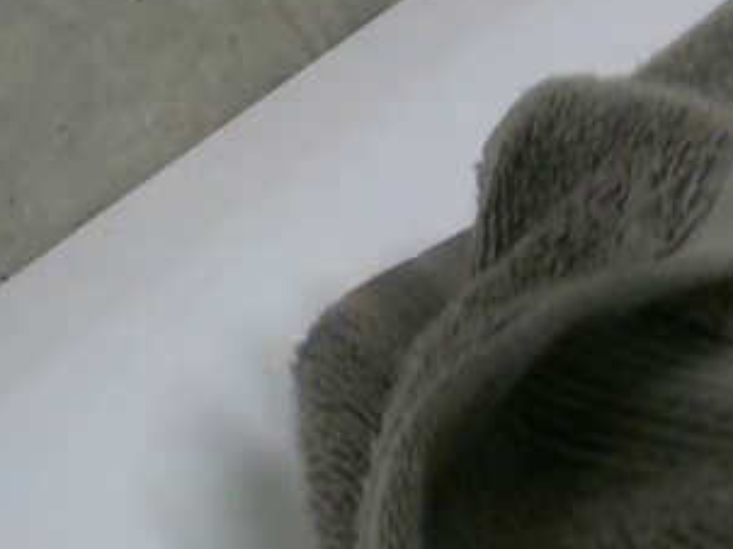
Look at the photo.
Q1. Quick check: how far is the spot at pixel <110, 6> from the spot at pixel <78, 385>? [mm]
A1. Around 250 millimetres.

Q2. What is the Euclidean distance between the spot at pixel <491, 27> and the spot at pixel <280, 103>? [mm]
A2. I get 142 millimetres.

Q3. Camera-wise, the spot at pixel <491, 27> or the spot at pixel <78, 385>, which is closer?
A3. The spot at pixel <78, 385> is nearer.

